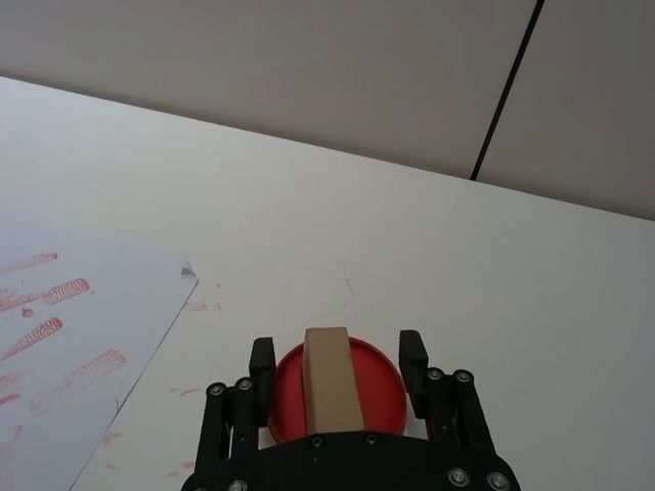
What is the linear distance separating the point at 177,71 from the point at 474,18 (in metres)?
0.247

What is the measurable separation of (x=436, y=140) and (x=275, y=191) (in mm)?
133

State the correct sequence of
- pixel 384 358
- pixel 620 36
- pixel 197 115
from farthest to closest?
1. pixel 197 115
2. pixel 620 36
3. pixel 384 358

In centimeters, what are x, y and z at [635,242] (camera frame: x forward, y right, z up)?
(28.0, 21.7, 0.2)

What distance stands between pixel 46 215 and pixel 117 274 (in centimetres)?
8.1

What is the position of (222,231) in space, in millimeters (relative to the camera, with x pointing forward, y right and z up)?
(270, -69, 9)

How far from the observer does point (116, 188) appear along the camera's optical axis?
291mm

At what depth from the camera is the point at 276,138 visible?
348mm

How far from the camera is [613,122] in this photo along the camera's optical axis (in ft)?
0.878

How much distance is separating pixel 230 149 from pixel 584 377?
0.291 meters

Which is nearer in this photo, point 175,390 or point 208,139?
point 175,390

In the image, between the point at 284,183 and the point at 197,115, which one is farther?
the point at 197,115

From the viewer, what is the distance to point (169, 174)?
307mm

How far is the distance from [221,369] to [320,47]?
23.6cm

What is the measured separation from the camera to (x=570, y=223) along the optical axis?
291 mm

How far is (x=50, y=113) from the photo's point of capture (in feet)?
1.161

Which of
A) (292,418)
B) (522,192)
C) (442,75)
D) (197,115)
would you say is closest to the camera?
(292,418)

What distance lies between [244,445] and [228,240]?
16.4 cm

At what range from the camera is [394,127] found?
32.3 centimetres

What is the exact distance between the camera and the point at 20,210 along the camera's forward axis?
0.270 m

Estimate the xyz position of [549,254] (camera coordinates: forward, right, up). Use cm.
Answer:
(27.1, 15.1, -0.6)

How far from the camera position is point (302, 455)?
0.347 ft

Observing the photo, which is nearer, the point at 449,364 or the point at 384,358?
the point at 384,358
